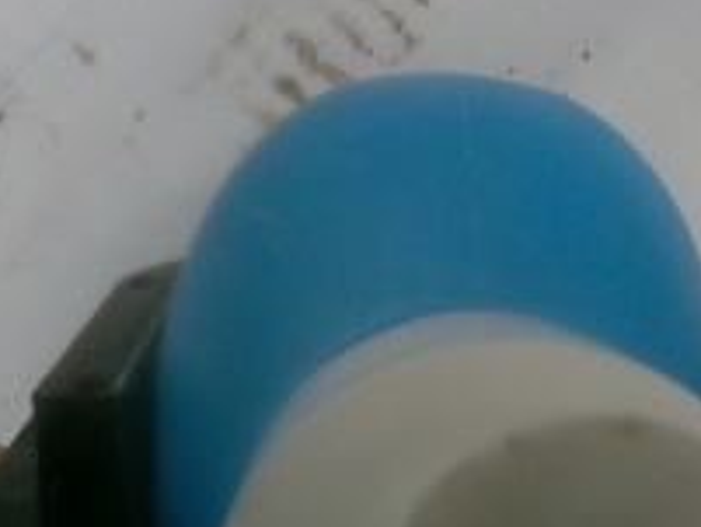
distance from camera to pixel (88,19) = 218 mm
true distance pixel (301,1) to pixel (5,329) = 131 mm
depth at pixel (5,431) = 226 mm
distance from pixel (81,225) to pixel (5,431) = 68 mm
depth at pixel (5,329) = 224 mm
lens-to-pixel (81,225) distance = 223 mm
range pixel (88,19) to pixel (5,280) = 81 mm
